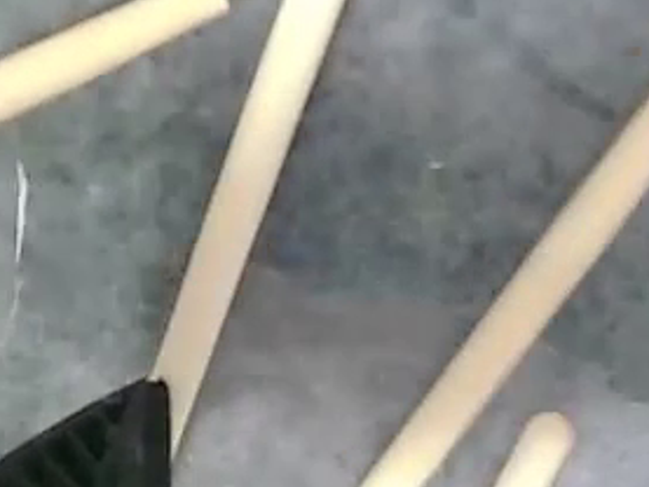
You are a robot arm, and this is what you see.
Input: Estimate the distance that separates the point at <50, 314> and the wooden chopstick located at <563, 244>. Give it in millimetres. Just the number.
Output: 56
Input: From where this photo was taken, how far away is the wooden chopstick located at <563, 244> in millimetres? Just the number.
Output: 115
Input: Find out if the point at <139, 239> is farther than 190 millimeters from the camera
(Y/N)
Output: N
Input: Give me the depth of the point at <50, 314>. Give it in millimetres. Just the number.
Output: 115
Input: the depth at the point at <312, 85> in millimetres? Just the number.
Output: 107
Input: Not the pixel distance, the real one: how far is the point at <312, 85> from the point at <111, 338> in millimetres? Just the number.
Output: 36
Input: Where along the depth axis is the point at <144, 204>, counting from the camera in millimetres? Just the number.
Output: 111
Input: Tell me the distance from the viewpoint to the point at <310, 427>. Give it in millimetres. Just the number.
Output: 124
